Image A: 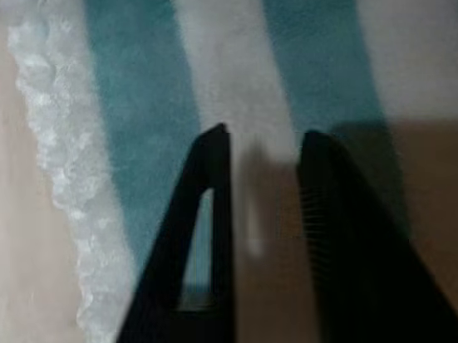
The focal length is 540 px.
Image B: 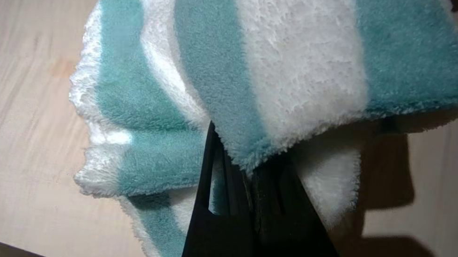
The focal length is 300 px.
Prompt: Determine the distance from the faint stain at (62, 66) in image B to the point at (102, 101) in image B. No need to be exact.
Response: 259 mm

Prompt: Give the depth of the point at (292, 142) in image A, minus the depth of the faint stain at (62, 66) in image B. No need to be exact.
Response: -180 mm

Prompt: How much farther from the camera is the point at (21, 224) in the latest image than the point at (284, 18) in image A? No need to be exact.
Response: 128 mm

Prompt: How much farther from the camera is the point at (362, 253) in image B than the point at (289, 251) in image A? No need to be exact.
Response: 69 mm

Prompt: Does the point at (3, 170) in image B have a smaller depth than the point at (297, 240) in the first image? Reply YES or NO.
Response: NO

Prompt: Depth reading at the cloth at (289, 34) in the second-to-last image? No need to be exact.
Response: 169 mm

